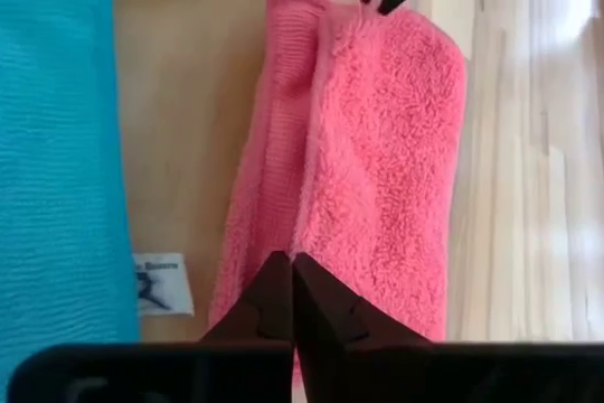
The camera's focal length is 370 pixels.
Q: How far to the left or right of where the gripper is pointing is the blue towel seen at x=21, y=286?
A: Left by 7.4 centimeters
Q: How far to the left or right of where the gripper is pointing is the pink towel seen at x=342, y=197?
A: Right by 1.7 centimeters
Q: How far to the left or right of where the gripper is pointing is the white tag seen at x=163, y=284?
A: Left by 4.3 centimeters
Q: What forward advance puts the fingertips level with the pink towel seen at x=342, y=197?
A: 2.5 centimeters
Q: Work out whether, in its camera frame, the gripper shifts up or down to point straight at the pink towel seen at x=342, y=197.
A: Up
